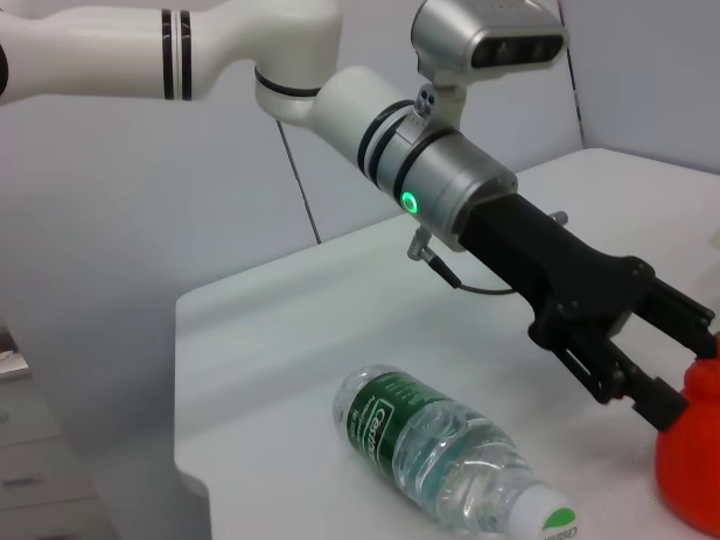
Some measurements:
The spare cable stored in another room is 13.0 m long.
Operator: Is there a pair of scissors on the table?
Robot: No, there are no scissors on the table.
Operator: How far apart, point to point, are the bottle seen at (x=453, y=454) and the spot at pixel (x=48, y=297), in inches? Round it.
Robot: About 27 inches
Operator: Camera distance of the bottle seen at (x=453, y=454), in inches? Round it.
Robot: About 15 inches
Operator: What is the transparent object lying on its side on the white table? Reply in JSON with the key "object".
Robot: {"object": "water bottle"}
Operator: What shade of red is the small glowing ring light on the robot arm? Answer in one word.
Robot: Green
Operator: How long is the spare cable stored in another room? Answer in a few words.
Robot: 13.0 m long
